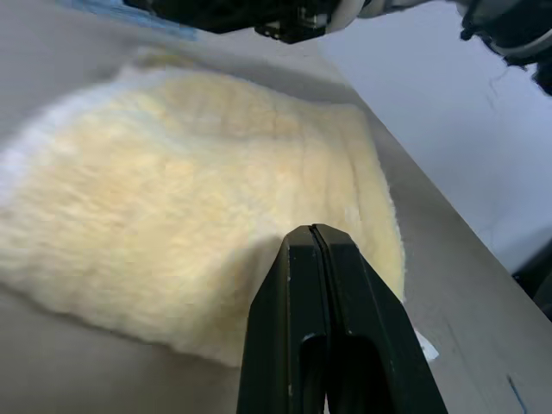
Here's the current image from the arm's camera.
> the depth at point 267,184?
That's 11.5 cm.
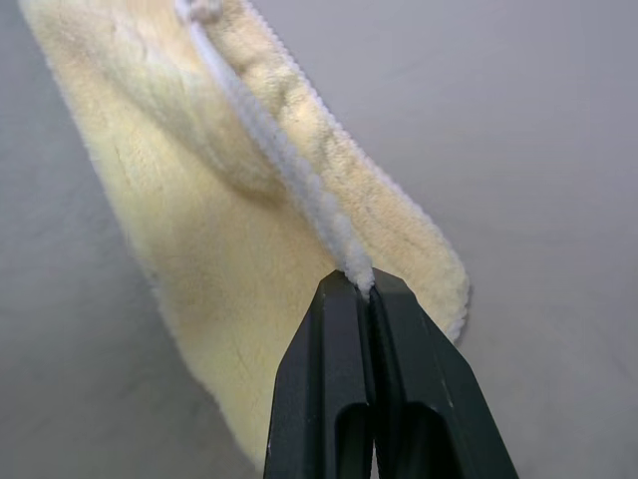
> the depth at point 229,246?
That's 14.9 cm.
